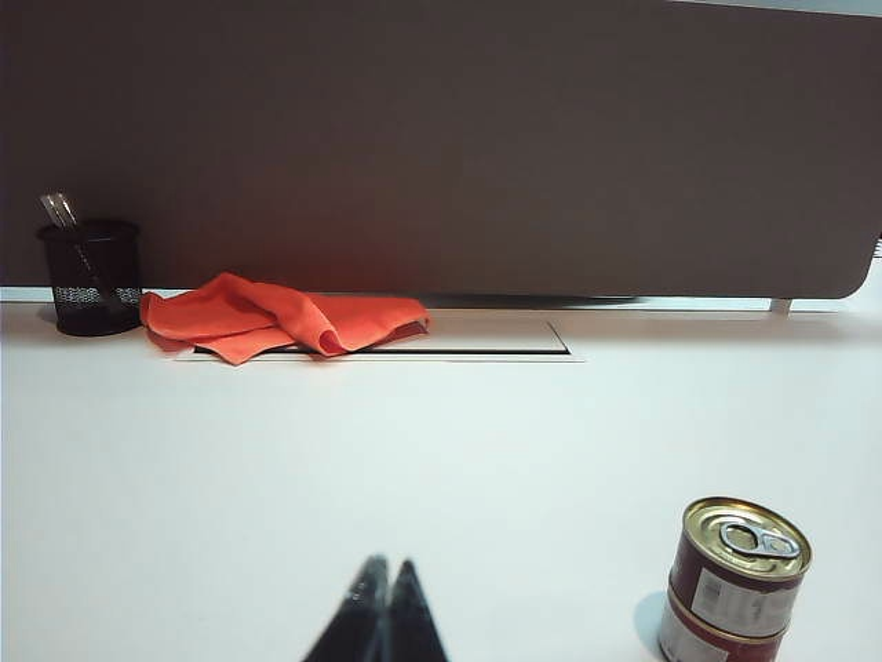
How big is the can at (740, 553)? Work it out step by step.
Real span ≈ 6.0 cm
Edges: (717, 627), (757, 505)
Span in the image = √((757 − 717)² + (627 − 505)²) = 128 px
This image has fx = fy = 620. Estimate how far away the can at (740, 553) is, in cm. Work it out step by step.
Distance from the camera = focal length × real span / span in the image = 620 × 6.0 / 128 = 29.1 cm
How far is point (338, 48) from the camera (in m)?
0.62
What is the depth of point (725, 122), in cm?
68.6
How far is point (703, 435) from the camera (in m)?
0.51
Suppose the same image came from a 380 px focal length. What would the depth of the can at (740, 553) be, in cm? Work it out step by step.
Distance from the camera = focal length × real span / span in the image = 380 × 6.0 / 128 = 17.8 cm
